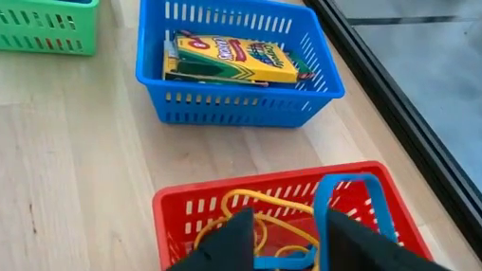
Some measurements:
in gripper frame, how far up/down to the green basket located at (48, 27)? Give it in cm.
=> In the end effector's frame, the vertical correction needed to align with the green basket located at (48, 27) is 7.5 cm up.
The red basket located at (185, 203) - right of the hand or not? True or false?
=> false
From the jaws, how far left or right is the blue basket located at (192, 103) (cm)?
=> Roughly 6.3 cm left for the blue basket located at (192, 103).
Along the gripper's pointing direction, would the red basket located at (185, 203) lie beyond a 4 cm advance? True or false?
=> true
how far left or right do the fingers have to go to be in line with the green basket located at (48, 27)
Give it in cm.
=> Just about 17.2 cm left.
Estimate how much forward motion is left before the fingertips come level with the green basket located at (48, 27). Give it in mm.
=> Still 157 mm.
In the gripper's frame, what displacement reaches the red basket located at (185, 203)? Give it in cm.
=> The TCP reaches the red basket located at (185, 203) after a tool-frame translation of 5.4 cm left, 2.3 cm down and 5.9 cm forward.
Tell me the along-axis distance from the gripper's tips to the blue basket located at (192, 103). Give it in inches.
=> About 5.2 in.
